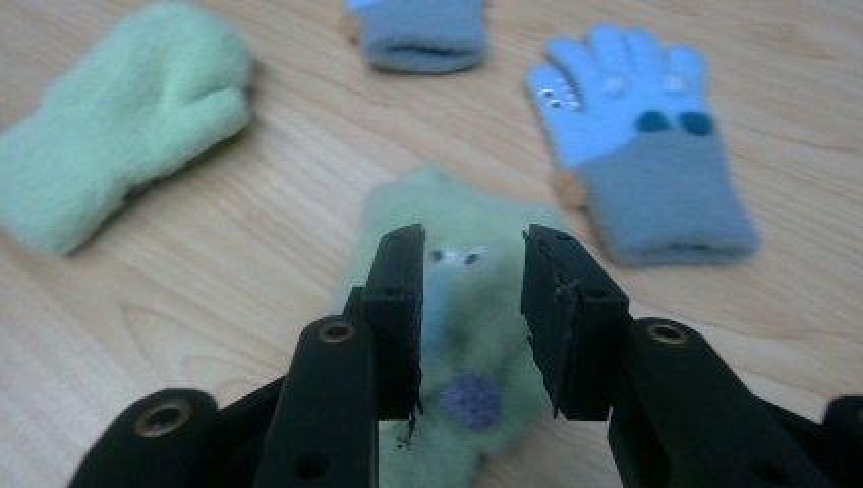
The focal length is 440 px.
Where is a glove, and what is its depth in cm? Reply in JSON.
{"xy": [619, 94], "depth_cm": 19.5}
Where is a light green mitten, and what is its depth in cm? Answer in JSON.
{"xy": [145, 104], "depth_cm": 16.9}
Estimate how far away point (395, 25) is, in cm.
20.1
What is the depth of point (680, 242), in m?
0.150
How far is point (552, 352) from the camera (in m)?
0.084
